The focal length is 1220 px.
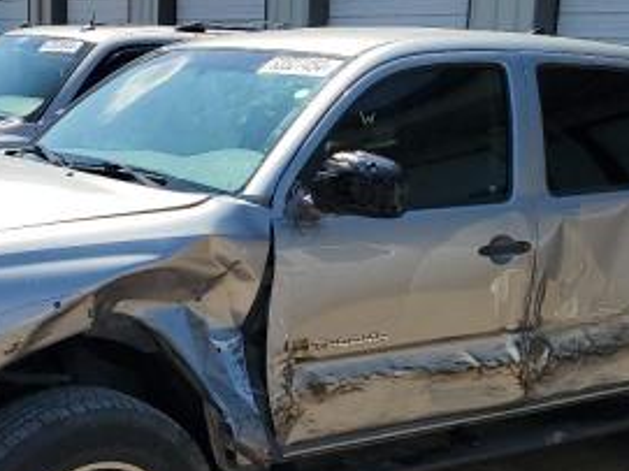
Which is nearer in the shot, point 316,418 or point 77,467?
point 77,467

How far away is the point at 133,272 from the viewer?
3.43 meters

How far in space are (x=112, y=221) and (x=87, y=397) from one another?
522mm

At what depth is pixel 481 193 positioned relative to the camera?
434 cm

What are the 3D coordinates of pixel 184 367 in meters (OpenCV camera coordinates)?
(-0.38, 0.39, 3.57)

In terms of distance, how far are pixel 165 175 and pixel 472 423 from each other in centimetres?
143

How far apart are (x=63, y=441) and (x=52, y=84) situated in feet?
16.6

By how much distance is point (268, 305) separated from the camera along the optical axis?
147 inches

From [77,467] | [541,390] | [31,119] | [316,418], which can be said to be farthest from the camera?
[31,119]

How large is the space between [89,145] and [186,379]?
1.31 metres

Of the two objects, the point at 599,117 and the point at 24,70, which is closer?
the point at 599,117

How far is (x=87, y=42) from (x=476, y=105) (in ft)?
13.9

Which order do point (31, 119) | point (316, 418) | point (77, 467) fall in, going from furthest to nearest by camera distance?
point (31, 119)
point (316, 418)
point (77, 467)

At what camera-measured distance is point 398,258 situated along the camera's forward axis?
4014mm

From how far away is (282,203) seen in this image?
3780mm

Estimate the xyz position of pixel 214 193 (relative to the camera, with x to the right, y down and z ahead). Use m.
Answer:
(-0.31, -0.13, 3.85)

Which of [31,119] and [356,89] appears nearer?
[356,89]

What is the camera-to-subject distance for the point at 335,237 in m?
3.85

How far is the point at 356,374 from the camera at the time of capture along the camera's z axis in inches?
155

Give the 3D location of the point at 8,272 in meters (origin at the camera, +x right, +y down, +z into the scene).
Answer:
(-0.82, 0.10, 3.24)

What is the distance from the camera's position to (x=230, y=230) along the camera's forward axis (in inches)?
143

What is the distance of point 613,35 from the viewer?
11852 millimetres

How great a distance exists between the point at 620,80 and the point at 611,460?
6.07 ft
